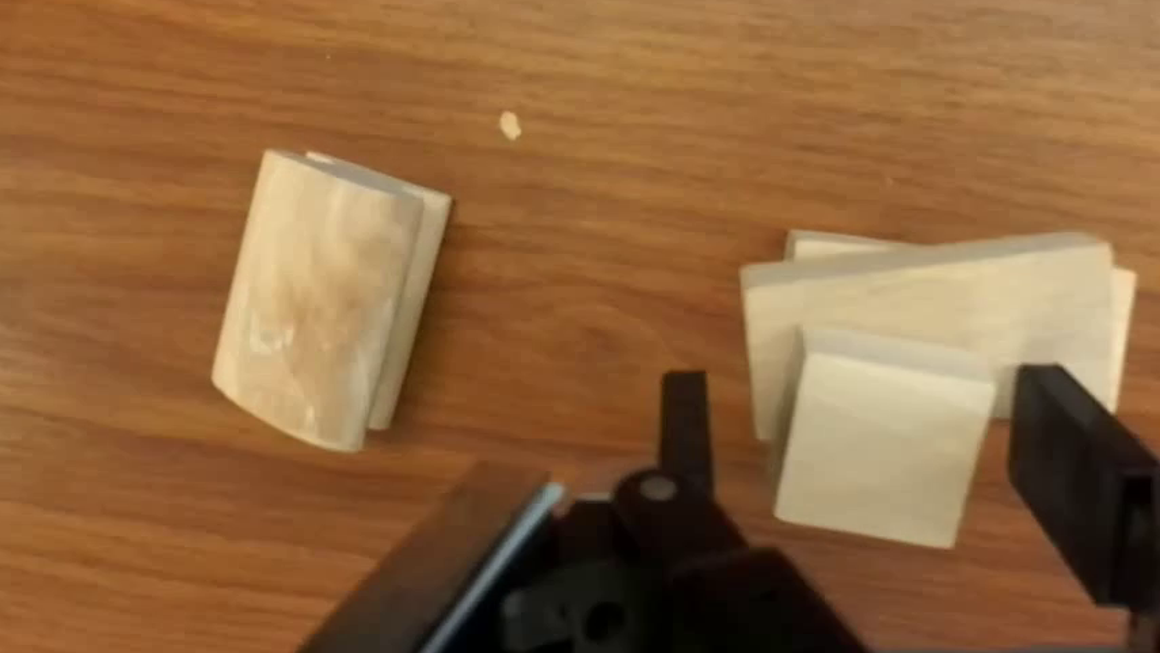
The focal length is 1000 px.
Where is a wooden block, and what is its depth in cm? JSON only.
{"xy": [889, 405], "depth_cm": 18.0}
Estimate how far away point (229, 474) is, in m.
0.222
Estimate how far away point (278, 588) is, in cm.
22.6
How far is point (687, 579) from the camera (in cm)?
10.0
